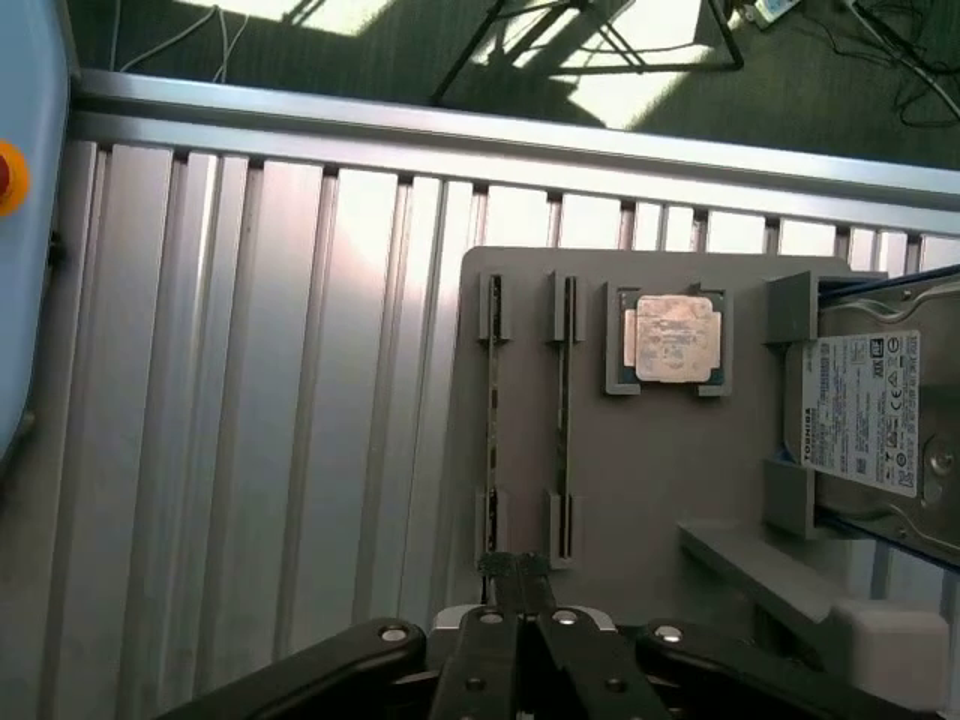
Operator: How far would I have to move to get from the white label @ x=870, y=414 to the small square silver processor chip @ x=677, y=339 in a straight line, in inches? Return JSON.
Robot: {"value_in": 3.5}
Operator: Is the small square silver processor chip @ x=677, y=339 small enough across to fit a 4 inches opening? Return JSON.
Robot: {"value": true}
Operator: Looking at this photo, what's the depth of the white label @ x=870, y=414, in inches? Return JSON.
Robot: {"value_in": 9.4}
